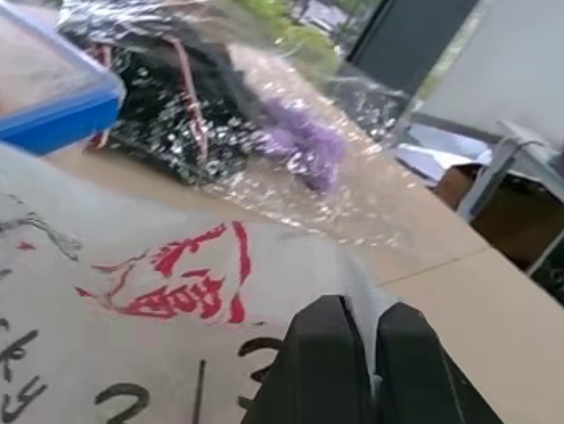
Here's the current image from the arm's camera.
Question: When you look at this picture and think about how far things are from the camera, which would you say is nearer, the surface at [123, 243] or the surface at [338, 370]?
Answer: surface at [338, 370]

Question: quick q: the surface at [370, 169] farther from cam than the surface at [29, 196]? (yes/no)
Answer: yes

Question: Estimate the distance from the camera to the surface at [93, 228]. Report lengths in centimetres. Number only.
Answer: 14.5

Question: How far is the surface at [281, 64] from me, looking through this camera (centimetres)? Number only.
Answer: 61.5

Question: Tell me the distance between the surface at [370, 169] and the surface at [123, 243]. Report lengths in centimetres. Number only.
Answer: 52.9

Question: is the surface at [8, 157] closer than 7.5 cm to the camera
(yes/no)
Answer: no

Question: Give an estimate of the distance between the surface at [8, 157] and the surface at [93, 228]. Report lengths in centimetres. Number only.
Answer: 3.4

